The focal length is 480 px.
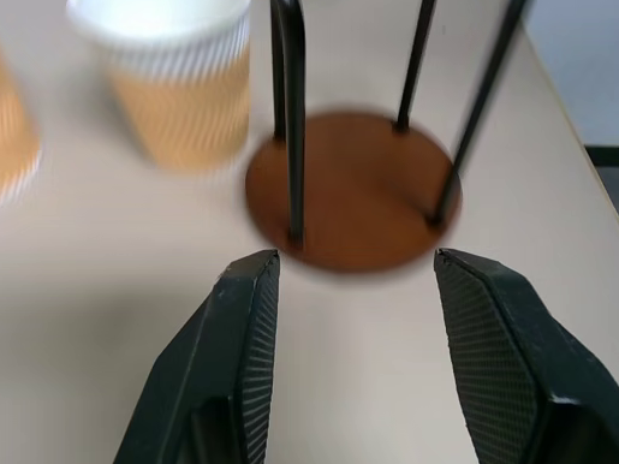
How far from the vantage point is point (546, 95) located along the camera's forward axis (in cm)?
28.5

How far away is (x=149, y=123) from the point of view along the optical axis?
22.2 cm

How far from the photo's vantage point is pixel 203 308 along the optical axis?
7.6cm

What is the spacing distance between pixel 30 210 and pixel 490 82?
217 mm

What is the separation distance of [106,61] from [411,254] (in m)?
0.157

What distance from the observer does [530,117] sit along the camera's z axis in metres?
0.275

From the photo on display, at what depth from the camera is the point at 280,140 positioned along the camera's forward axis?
254 millimetres

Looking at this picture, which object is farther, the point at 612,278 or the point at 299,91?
the point at 612,278

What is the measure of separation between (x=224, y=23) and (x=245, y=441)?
17.2 centimetres

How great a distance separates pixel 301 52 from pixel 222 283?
0.084m

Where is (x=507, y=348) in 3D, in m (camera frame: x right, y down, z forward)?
(0.029, 0.017, 0.068)

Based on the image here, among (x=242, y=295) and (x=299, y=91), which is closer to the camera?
(x=242, y=295)

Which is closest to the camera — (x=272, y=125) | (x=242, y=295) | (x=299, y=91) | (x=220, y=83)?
(x=242, y=295)

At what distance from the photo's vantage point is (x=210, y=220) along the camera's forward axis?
232 mm

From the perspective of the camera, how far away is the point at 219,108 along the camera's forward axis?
22.1 centimetres

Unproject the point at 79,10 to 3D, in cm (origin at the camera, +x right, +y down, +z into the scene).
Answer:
(-9.8, -9.5, 20.0)

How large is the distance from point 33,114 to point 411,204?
0.220 metres

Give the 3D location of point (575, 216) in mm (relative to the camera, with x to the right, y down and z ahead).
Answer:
(133, -8, 237)

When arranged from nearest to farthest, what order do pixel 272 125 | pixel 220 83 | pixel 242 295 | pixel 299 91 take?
pixel 242 295 < pixel 299 91 < pixel 220 83 < pixel 272 125

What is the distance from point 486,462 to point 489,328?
23mm

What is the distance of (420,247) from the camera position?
0.216 m

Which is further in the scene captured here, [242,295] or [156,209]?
[156,209]

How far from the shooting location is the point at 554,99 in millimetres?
284
